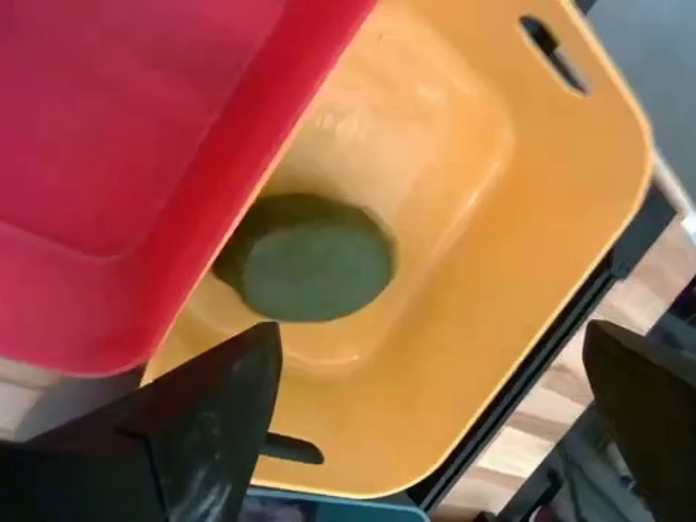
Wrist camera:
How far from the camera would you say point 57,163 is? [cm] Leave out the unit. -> 18.6
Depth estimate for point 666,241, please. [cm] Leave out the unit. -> 34.7
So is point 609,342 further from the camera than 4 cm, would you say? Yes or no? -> Yes.
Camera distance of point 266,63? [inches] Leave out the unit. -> 7.0
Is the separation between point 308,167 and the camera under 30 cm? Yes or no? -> Yes.
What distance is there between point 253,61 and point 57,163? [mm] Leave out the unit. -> 83
